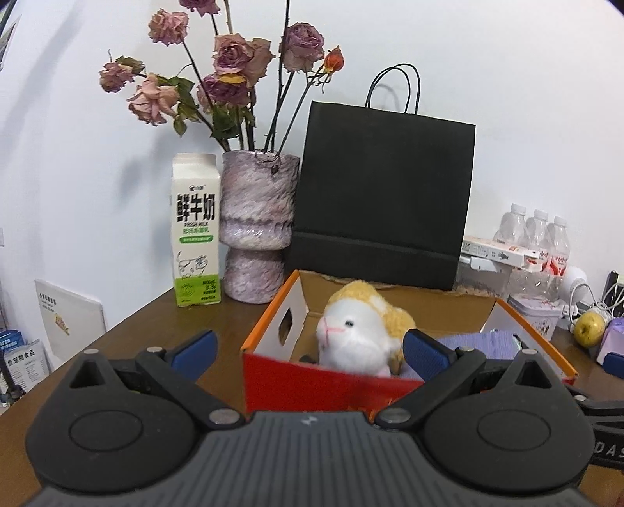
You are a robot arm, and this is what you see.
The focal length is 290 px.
Tell me the distance from the viewpoint to the brown table seen at 164,335. Report lengths in cm. Round it.
34 cm
Need the farther of the spot at pixel 244,192 and the toy lamb seen at 361,332 from the camera.
the spot at pixel 244,192
Which sits in front relative to the camera, the spot at pixel 518,259 or the spot at pixel 289,393?
the spot at pixel 289,393
how about the spot at pixel 545,270, is it farther than 20 cm from the camera
Reply YES or NO.
YES
